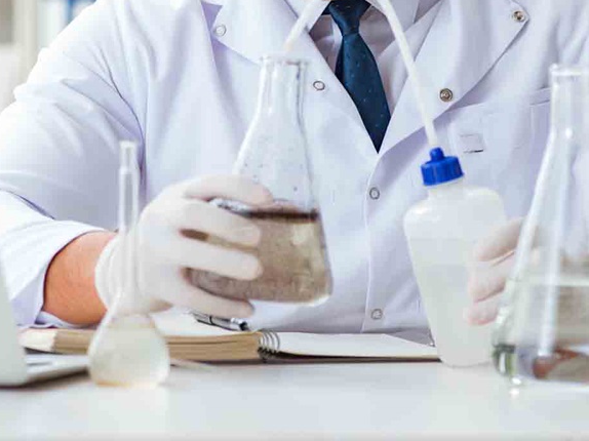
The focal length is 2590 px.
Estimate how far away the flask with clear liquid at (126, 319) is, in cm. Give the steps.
Edge pixels: (127, 140), (127, 387)
Actual size ≈ 26.9 cm
Apparent size = 387 - 140 = 247 px
Distance = focal length × actual size / apparent size = 2590 × 26.9 / 247 = 282.1 cm
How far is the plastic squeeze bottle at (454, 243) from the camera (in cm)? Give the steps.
Edge pixels: (460, 162), (440, 359)
Actual size ≈ 23.0 cm
Apparent size = √((460 - 440)² + (359 - 162)²) = 198 px
Distance = focal length × actual size / apparent size = 2590 × 23.0 / 198 = 300.9 cm
